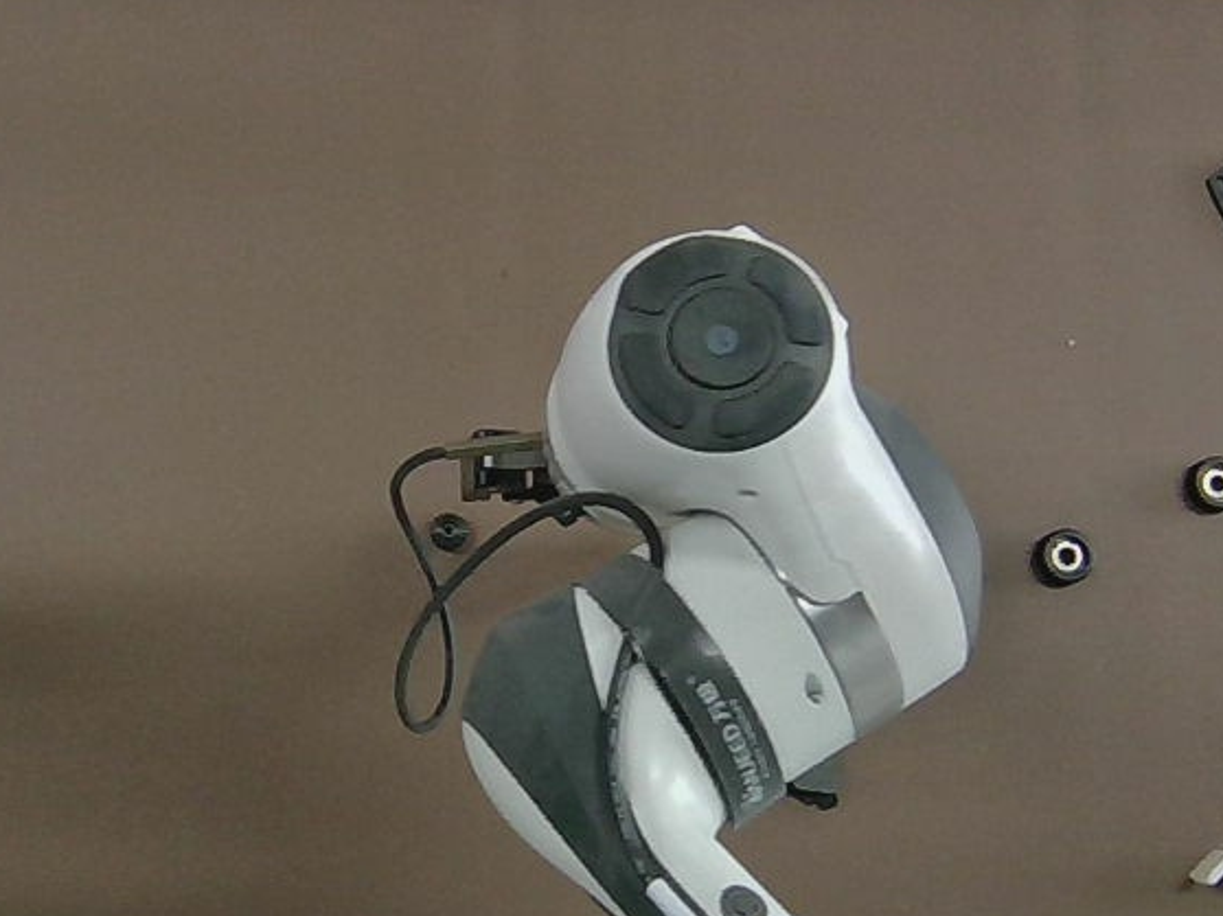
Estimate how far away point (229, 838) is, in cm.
85.6
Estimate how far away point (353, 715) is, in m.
0.866
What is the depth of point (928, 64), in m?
0.927
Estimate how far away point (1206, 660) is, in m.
0.879
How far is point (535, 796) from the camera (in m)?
0.488
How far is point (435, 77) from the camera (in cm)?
92.7
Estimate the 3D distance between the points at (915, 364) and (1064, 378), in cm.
8.9
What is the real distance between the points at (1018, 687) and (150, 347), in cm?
54.9
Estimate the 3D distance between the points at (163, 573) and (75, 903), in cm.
19.5
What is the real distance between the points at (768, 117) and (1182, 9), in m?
0.266
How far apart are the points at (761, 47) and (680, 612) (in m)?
0.564
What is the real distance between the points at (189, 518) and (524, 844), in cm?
27.3
